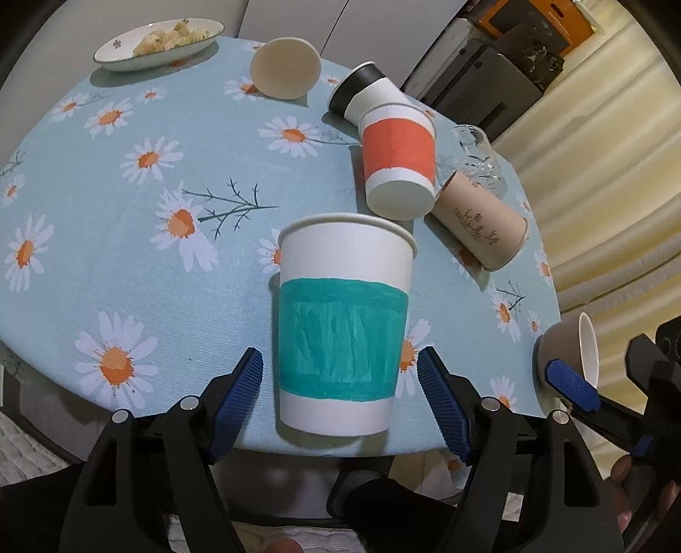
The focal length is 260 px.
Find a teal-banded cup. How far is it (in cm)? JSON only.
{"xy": [346, 266], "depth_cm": 10.3}
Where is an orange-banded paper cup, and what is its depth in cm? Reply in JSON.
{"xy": [398, 135], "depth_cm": 18.1}
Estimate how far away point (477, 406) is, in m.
0.073
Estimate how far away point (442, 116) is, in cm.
38.3
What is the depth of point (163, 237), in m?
0.140
